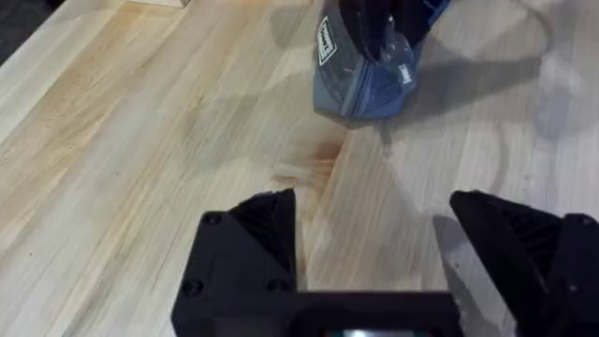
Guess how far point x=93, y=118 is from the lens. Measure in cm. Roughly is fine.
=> 33 centimeters
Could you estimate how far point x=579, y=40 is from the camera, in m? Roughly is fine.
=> 0.30 meters
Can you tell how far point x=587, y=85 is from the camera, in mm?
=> 281 millimeters
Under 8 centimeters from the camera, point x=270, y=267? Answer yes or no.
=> no
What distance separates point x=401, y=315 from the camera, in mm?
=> 95 millimeters
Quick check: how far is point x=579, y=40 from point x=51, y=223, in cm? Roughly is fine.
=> 48 centimeters
